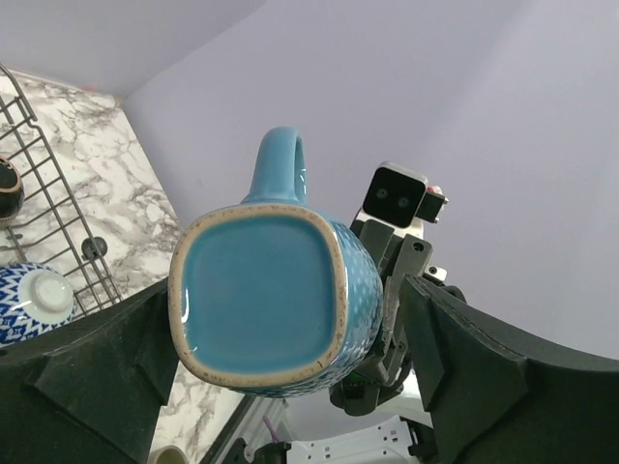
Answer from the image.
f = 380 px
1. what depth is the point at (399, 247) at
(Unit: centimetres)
Approximately 27.6 cm.
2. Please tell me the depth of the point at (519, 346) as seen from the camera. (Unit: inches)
Approximately 3.1 in.
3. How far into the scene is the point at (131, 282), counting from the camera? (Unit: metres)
Approximately 0.655 m.
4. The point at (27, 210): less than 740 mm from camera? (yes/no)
Yes.
